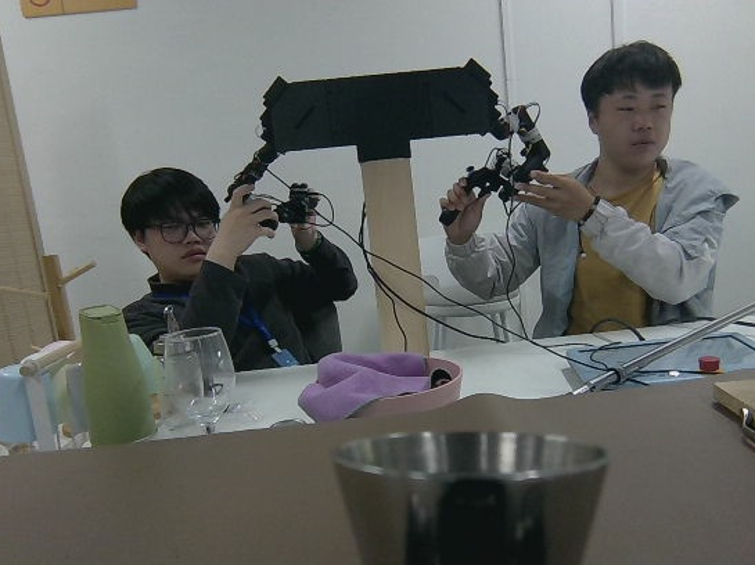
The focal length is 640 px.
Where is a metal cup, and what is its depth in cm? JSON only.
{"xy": [471, 519], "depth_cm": 20.1}
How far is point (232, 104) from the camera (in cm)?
239.4
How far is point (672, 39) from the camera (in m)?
2.456
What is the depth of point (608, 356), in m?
1.076
